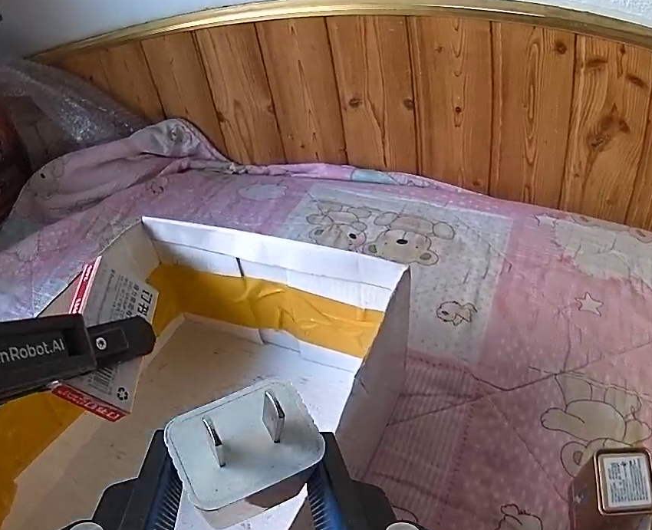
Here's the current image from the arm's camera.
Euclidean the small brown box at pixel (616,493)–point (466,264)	0.28 m.
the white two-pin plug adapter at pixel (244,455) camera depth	0.10 m.
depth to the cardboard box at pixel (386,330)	0.26 m.
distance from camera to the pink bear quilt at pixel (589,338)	0.37 m.
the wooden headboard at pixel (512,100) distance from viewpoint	0.47 m.
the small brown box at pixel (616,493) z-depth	0.22 m.
